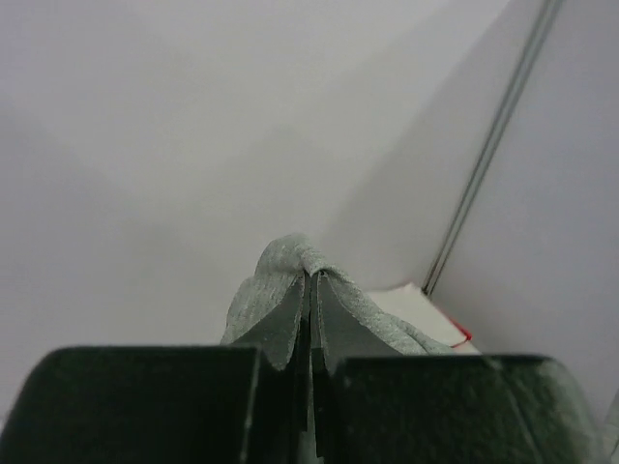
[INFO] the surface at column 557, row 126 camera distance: 0.794m
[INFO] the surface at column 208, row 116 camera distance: 0.534m
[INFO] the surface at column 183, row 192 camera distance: 0.581m
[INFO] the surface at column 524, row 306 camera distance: 0.913m
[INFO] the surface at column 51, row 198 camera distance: 0.489m
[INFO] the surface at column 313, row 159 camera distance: 0.675m
